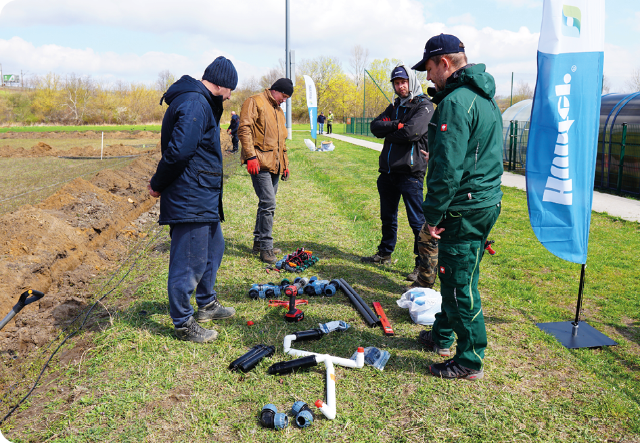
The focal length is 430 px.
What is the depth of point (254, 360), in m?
3.301
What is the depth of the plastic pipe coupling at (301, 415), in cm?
268.9
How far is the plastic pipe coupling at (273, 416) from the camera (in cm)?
266.6
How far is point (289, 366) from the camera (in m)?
3.201
